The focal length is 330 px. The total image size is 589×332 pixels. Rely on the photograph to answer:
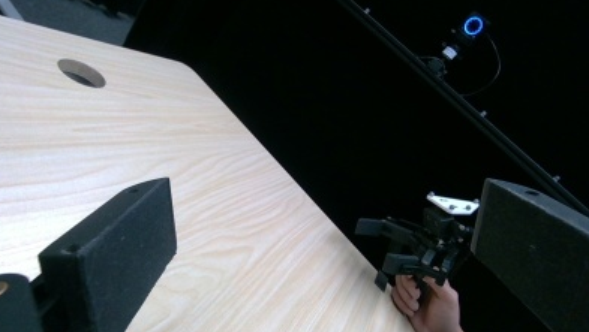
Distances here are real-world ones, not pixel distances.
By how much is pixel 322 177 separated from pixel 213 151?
941mm

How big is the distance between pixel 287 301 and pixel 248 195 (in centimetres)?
15.1

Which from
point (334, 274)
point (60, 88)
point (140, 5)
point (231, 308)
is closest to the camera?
point (231, 308)

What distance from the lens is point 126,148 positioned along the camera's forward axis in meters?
0.337

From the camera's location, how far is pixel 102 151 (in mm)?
311

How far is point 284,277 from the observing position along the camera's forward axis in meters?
0.352

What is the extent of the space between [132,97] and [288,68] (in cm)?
105.4

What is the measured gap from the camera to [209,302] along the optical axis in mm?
264

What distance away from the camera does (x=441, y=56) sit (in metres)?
1.143

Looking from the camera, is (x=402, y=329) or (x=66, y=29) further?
(x=66, y=29)

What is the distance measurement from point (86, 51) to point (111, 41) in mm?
1941

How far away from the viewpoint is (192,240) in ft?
0.994

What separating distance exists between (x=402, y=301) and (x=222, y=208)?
0.966 ft

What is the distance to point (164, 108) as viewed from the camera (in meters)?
0.446

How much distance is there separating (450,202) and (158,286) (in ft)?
1.235

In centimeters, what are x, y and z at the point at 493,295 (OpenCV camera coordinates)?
(68.7, 44.7, 110.6)

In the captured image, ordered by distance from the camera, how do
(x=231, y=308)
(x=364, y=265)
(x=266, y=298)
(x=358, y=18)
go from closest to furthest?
(x=231, y=308)
(x=266, y=298)
(x=364, y=265)
(x=358, y=18)

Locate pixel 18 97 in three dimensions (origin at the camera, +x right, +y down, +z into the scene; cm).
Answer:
(-24.7, -6.1, 29.0)

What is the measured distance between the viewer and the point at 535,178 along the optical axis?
1021 millimetres

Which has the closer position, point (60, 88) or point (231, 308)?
point (231, 308)

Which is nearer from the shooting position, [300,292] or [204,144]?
[300,292]

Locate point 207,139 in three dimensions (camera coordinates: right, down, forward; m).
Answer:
(-0.124, -0.037, 0.463)

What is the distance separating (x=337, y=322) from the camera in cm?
35.5
